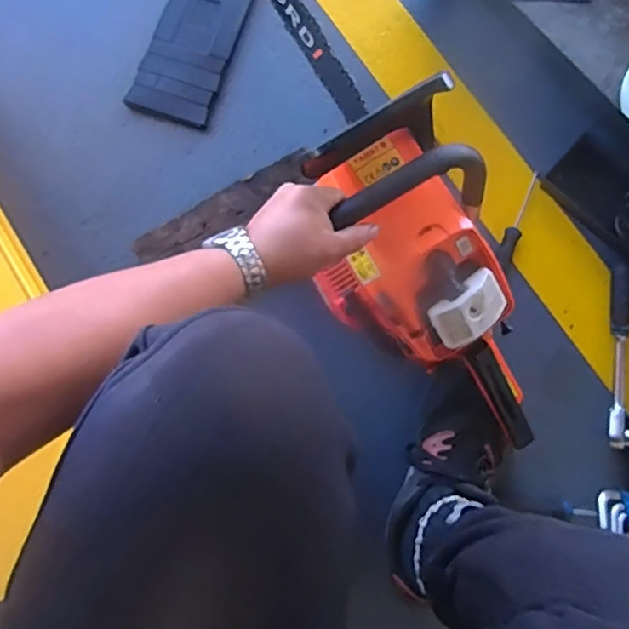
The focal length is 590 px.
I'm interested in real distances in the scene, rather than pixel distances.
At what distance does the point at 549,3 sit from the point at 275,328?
707mm

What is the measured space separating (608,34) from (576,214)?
25.2 centimetres

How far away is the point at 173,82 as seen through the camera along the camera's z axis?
836 mm

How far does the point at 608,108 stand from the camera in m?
0.748

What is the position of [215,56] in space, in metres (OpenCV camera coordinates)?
(-0.146, -0.384, 0.835)

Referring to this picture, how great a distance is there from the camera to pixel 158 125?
0.838 m

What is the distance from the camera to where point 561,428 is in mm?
779

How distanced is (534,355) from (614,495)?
192mm

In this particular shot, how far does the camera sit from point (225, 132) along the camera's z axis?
32.62 inches

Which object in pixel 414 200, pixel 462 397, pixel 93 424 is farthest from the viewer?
pixel 462 397

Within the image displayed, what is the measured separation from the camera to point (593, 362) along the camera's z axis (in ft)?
2.548

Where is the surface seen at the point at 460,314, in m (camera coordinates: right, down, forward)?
(0.151, -0.002, 0.600)

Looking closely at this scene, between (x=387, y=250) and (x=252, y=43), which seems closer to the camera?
(x=387, y=250)

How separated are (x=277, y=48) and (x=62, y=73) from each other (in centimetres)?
32.6

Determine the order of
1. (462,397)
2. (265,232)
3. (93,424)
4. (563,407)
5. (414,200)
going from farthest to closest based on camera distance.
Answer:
(563,407) → (462,397) → (414,200) → (265,232) → (93,424)

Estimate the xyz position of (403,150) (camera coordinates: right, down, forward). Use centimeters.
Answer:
(9.4, -17.4, 59.8)

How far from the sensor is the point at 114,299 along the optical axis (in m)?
0.428

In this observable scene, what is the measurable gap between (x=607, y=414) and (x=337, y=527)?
0.540m

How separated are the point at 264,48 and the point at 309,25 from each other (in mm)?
166

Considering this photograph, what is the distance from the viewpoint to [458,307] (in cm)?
59.8

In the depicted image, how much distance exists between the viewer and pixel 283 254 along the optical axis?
498mm

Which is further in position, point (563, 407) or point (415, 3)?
point (415, 3)
